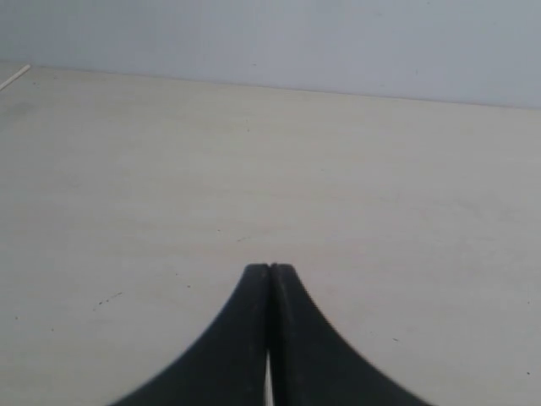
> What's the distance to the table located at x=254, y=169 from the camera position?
48.1 cm
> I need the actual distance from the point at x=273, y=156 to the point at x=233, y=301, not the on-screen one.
42.1 cm
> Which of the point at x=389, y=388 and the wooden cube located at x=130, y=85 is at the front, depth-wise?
not visible
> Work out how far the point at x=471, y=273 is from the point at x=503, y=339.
6.6 cm
